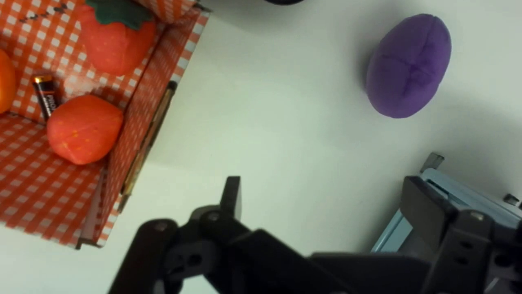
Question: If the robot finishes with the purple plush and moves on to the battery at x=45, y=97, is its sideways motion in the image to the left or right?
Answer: left

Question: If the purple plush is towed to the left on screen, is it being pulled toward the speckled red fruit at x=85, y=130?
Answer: yes

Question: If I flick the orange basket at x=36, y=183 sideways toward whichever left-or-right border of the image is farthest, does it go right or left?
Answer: right

